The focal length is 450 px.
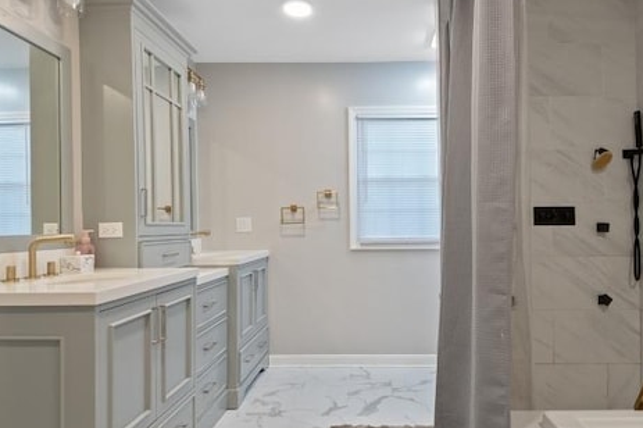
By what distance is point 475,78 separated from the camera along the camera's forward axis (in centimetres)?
130

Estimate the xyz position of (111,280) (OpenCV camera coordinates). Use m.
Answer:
(-0.79, 0.25, 1.79)

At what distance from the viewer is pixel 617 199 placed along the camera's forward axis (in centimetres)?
220

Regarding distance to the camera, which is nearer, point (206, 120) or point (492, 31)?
point (492, 31)

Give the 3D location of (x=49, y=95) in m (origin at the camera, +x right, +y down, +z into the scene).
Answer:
(-1.23, -0.54, 2.20)

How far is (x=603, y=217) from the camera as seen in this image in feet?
7.25

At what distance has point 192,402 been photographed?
2182mm

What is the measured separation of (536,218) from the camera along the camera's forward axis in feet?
7.39

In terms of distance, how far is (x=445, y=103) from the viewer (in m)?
2.25

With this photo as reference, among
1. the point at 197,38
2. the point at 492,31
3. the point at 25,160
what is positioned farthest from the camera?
the point at 197,38

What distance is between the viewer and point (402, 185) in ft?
12.2

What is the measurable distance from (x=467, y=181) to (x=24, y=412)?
1.69m

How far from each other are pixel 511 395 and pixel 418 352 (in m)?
2.41

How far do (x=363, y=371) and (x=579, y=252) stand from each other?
1940 mm

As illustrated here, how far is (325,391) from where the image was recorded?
3112mm

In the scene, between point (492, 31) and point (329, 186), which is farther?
point (329, 186)

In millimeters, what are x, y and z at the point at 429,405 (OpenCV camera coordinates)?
(698, 1224, 2772)

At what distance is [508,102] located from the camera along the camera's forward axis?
1.19 m

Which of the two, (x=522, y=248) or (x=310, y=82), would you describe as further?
(x=310, y=82)

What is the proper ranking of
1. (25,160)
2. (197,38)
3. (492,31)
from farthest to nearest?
(197,38) → (25,160) → (492,31)

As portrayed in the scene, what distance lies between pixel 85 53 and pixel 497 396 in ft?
7.95

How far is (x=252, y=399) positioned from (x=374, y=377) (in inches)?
36.4

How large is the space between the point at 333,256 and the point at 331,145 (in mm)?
932
